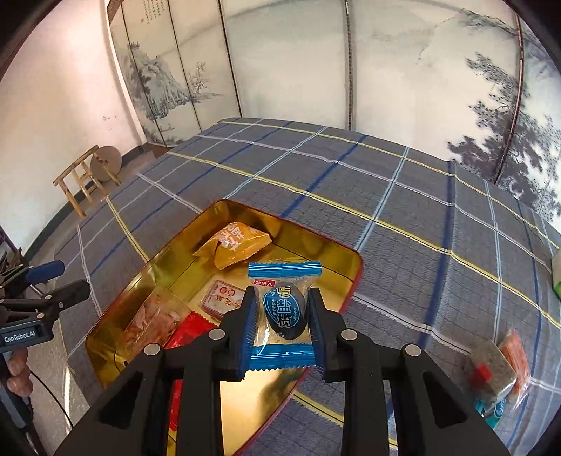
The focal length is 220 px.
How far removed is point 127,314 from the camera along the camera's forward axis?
6.87 inches

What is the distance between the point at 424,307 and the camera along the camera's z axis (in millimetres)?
175

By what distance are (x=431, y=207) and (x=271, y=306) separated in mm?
291

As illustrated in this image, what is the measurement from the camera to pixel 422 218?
0.835ft

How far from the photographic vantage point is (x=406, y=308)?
0.18 meters

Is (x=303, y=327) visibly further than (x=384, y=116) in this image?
No

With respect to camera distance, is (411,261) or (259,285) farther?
(411,261)

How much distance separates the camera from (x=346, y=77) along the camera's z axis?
19.42 inches

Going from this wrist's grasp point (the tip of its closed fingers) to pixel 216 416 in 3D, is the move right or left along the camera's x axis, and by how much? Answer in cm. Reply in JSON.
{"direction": "left", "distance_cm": 1.9}

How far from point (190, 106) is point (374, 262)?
1361mm

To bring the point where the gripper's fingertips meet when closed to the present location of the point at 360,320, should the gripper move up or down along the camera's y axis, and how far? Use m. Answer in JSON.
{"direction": "down", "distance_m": 0.040}

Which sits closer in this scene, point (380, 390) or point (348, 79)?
point (380, 390)

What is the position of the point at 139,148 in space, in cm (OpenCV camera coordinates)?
(-203.2, -127.7, 239.6)

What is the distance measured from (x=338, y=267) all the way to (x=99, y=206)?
1.827ft

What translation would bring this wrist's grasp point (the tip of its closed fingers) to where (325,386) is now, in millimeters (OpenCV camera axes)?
(35, 86, 15)

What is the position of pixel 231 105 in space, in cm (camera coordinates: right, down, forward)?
(-22.9, -60.8, 83.6)

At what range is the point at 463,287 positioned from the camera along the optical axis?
17.8 centimetres

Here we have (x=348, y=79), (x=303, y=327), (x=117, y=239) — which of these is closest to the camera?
(x=303, y=327)

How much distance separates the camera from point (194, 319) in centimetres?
18.4

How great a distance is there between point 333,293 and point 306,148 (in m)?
0.32

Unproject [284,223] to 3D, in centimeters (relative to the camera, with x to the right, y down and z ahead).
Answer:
(0.2, -1.4, 20.9)

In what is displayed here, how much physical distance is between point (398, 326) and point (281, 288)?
13.4 centimetres

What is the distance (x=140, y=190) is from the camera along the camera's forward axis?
39.5 centimetres

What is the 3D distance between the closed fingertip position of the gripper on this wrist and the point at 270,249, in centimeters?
12.0

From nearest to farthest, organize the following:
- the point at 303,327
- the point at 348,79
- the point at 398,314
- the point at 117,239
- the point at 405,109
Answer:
the point at 303,327
the point at 398,314
the point at 117,239
the point at 405,109
the point at 348,79

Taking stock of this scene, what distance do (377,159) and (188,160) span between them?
41.4 centimetres

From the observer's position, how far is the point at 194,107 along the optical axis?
1062mm
